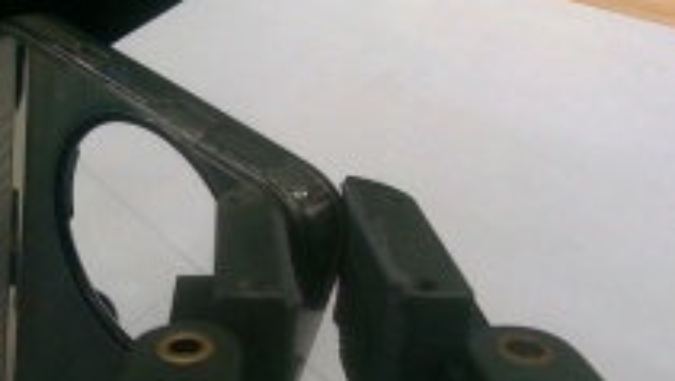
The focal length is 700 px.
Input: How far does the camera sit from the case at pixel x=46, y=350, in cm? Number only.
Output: 15.0
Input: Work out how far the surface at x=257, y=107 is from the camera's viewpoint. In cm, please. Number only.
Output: 44.2
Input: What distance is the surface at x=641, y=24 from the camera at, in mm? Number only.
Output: 443
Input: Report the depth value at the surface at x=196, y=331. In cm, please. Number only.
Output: 7.0
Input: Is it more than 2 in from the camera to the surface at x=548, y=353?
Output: Yes
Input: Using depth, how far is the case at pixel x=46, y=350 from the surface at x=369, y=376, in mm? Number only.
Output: 96
